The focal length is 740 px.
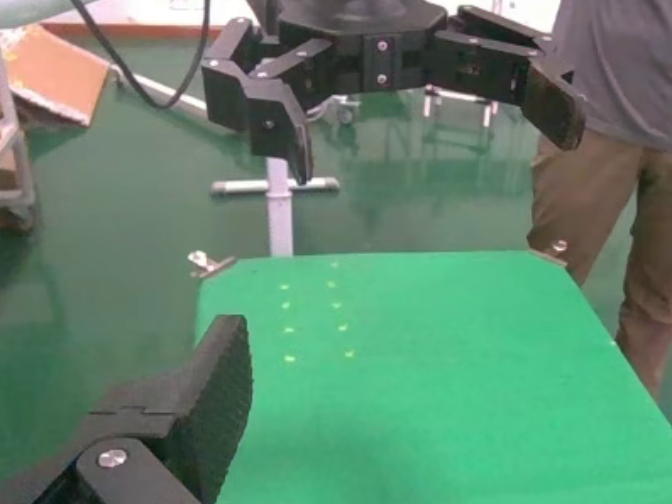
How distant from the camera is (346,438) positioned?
3.092 feet

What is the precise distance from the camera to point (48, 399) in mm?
2220

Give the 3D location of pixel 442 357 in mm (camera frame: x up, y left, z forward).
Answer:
(-155, -158, 1065)

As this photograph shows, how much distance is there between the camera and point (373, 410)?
984 mm

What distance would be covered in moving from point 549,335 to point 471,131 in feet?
10.836

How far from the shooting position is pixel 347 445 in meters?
0.929

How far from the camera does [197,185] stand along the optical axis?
3538 millimetres

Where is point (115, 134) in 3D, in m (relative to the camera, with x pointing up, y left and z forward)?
(0.618, 1.148, 4.186)

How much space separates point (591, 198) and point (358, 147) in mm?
2720

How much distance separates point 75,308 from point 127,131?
1761mm

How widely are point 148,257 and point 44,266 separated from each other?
370 mm

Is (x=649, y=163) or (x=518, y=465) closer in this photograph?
(x=518, y=465)

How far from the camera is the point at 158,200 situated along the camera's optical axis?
342.7 cm

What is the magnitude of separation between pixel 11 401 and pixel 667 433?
1927mm

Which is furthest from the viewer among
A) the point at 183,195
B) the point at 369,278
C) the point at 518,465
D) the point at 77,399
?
the point at 183,195

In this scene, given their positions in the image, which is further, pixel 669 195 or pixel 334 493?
pixel 669 195

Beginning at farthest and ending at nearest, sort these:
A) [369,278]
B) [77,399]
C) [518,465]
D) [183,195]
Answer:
1. [183,195]
2. [77,399]
3. [369,278]
4. [518,465]

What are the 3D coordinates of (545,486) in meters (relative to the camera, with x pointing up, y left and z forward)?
(-0.275, -0.246, 0.826)

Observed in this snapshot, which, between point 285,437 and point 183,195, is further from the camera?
point 183,195

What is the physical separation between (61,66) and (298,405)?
408.6 centimetres

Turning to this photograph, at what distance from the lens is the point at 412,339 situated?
3.651 ft

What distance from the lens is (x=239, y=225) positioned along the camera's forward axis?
10.442ft

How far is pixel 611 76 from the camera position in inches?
53.70
